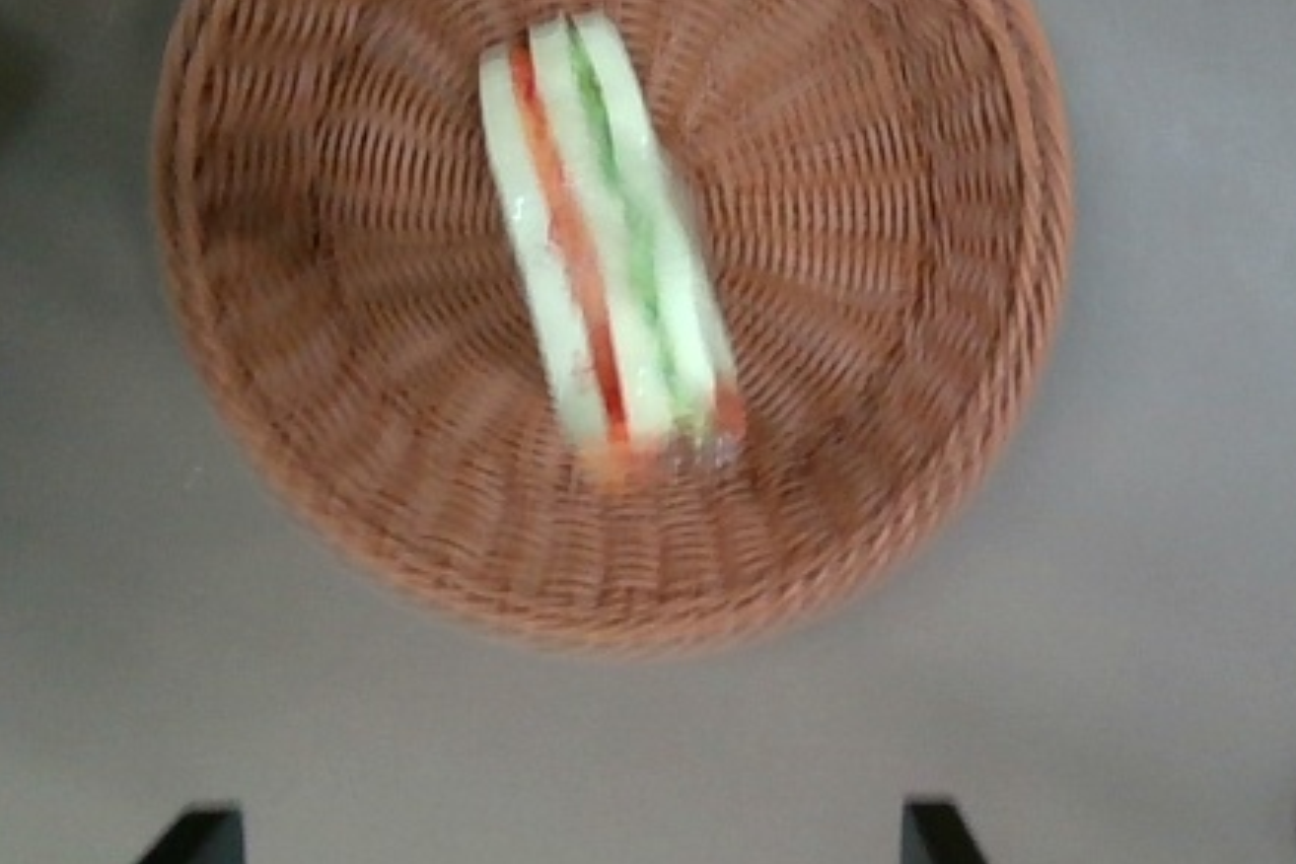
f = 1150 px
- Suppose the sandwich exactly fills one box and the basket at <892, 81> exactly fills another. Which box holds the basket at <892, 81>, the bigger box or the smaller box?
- The bigger box
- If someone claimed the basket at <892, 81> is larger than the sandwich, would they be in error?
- No
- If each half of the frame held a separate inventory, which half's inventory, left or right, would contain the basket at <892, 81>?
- Right
